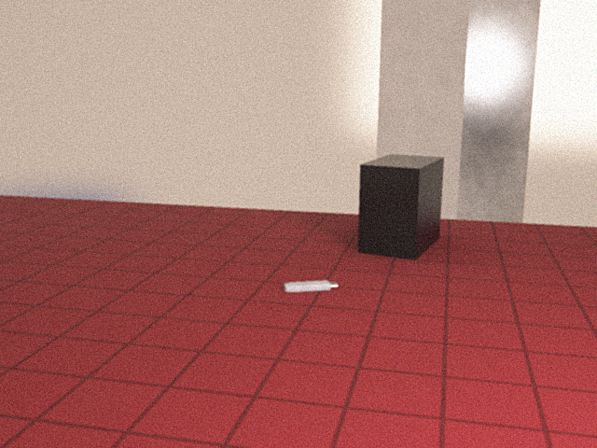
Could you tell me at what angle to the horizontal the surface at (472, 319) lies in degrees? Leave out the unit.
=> 0
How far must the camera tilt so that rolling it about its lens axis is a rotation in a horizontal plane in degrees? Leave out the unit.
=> 77
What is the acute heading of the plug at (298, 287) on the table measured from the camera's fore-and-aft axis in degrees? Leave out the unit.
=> 78
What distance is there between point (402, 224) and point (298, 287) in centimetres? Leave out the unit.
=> 15.0
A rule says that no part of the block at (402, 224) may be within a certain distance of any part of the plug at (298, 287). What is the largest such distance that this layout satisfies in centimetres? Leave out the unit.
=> 11.1
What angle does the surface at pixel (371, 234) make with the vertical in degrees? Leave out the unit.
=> 0
